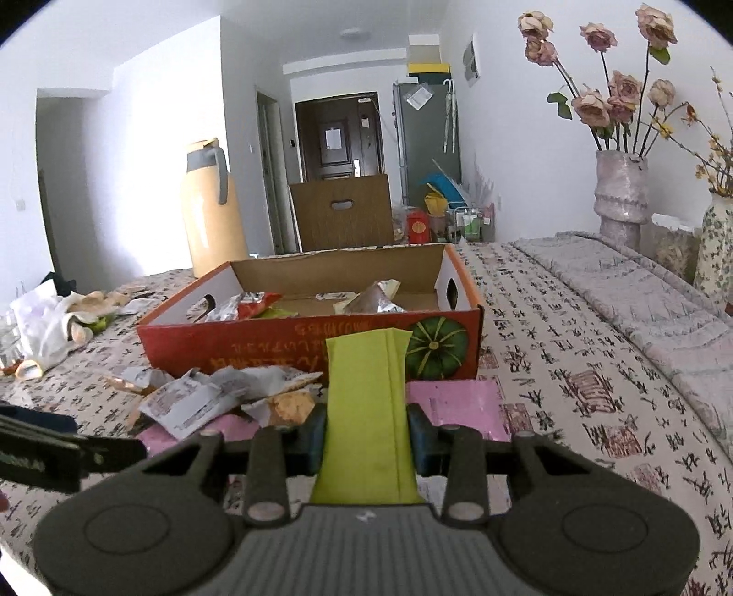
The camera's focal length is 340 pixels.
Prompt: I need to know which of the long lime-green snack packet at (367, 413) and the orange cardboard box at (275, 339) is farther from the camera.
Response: orange cardboard box

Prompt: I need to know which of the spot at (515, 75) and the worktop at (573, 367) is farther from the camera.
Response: spot at (515, 75)

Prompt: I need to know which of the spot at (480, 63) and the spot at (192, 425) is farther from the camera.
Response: spot at (480, 63)

